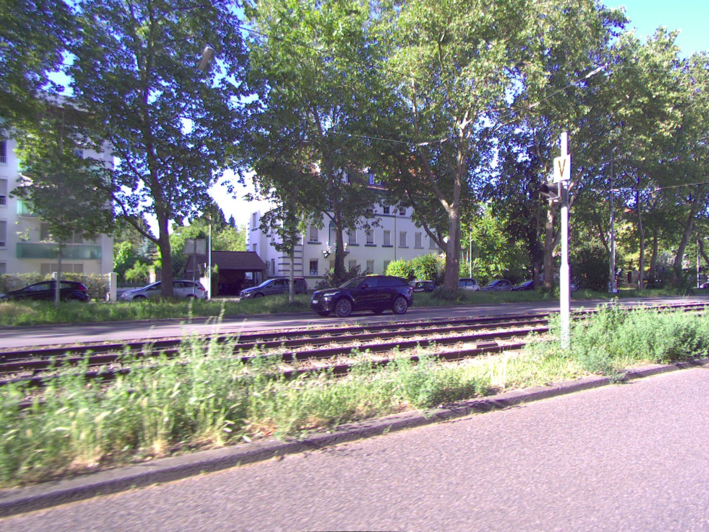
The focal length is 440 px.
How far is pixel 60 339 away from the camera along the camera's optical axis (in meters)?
9.57

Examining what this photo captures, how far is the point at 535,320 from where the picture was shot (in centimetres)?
1441

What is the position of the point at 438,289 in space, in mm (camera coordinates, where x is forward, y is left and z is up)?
(25615, -4971, -1325)

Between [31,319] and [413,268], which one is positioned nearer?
[31,319]

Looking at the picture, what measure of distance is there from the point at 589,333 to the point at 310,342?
5728 mm

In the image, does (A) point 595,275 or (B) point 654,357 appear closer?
(B) point 654,357

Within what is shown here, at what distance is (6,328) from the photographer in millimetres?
13187

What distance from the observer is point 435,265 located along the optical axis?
52800 millimetres

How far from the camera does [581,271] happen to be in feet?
131

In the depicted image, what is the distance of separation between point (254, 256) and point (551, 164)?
36.9m

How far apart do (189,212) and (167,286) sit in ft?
13.6

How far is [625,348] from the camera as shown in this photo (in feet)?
22.9

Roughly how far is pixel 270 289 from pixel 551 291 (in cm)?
1941

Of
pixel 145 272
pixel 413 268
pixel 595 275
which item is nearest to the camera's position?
pixel 595 275

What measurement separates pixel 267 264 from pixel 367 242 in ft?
35.9

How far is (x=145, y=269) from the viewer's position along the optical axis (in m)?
63.1

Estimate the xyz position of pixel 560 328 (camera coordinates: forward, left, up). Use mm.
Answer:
(6605, -3128, -914)

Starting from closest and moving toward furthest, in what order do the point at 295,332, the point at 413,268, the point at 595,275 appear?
the point at 295,332 → the point at 595,275 → the point at 413,268

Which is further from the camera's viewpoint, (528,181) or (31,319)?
(528,181)

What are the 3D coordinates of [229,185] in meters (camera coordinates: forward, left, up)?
(22.77, 6.52, 4.04)

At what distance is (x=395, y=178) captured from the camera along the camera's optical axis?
29.6m

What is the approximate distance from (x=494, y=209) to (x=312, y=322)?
35.0 meters

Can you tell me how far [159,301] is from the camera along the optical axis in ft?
66.9
